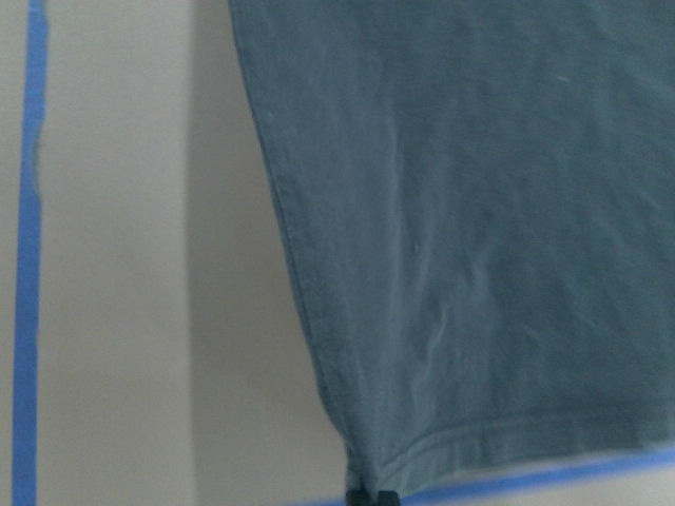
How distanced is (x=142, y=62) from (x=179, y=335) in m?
0.142

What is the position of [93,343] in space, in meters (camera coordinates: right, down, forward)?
(-0.114, 0.041, 0.228)

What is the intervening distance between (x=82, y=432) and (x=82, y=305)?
0.189 feet

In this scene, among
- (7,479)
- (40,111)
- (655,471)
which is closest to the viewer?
(7,479)

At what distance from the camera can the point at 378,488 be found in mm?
168

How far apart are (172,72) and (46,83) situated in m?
0.061

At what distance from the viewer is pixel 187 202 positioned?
0.810 feet

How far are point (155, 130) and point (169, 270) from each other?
73mm

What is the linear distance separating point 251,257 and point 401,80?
5.11 inches

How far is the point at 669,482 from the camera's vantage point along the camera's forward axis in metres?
0.272

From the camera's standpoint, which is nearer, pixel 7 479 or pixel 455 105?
pixel 7 479

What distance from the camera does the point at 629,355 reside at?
0.272 m

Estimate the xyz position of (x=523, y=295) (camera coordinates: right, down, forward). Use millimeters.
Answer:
(102, 22, 270)

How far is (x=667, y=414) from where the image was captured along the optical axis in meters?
0.269

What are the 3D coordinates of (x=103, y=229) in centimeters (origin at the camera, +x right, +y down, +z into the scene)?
(-11.3, -1.3, 23.7)

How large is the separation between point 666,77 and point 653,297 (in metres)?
0.146

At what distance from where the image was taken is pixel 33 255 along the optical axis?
22.9 centimetres

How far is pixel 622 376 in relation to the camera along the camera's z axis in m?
0.270

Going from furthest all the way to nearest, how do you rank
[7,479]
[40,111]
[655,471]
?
1. [655,471]
2. [40,111]
3. [7,479]

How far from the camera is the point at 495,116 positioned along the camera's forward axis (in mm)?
285

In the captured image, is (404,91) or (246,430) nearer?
(246,430)

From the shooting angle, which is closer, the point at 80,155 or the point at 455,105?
the point at 80,155

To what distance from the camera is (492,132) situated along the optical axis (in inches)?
11.16
